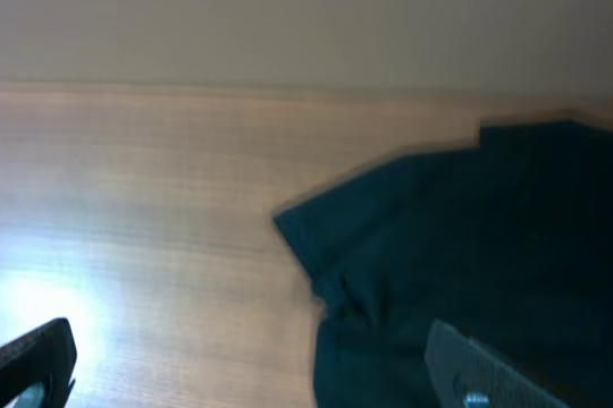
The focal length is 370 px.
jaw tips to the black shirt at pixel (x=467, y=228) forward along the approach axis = 25 cm
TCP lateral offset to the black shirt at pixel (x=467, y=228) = Right by 20 cm
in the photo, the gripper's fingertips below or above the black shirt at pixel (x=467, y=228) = Below
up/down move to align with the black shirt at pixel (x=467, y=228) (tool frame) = Down by 10 cm
